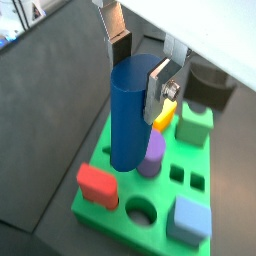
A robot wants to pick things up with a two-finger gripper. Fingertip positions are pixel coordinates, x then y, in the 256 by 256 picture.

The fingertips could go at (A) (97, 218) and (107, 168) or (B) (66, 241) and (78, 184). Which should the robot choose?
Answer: A

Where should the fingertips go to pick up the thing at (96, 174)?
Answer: [[74, 204], [120, 176]]

